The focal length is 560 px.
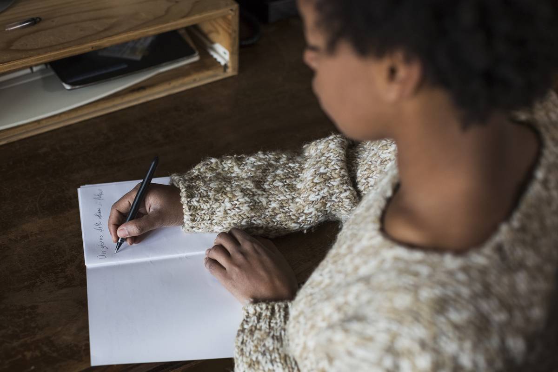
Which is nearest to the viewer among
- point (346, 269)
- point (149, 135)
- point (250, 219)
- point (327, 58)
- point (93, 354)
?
point (327, 58)

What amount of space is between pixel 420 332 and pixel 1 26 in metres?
0.80

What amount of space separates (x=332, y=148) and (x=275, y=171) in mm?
88

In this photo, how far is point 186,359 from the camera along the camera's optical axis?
25.5 inches

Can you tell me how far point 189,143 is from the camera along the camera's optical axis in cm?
90

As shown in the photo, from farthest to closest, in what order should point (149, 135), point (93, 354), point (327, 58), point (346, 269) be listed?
point (149, 135) > point (93, 354) > point (346, 269) > point (327, 58)

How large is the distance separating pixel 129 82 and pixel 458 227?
701 millimetres

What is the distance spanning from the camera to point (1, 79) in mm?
969

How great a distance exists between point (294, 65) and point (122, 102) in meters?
0.33

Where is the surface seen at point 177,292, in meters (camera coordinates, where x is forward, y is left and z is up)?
(0.71, 0.13, -0.14)

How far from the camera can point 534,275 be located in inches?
17.1

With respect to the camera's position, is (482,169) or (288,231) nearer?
(482,169)

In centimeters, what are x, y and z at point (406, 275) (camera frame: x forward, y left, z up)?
(45, -10, -7)

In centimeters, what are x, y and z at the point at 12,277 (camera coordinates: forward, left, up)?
(70, 34, -12)

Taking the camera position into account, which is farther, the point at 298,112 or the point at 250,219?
the point at 298,112

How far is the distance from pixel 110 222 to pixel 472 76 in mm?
531

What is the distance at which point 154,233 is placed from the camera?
771 millimetres

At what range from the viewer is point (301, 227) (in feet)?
2.54

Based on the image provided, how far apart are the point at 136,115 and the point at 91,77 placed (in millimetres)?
106

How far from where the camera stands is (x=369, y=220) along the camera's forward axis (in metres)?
0.53

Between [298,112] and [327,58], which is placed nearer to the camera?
[327,58]

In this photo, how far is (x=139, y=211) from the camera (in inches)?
30.9

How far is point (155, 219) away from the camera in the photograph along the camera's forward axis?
0.76 metres
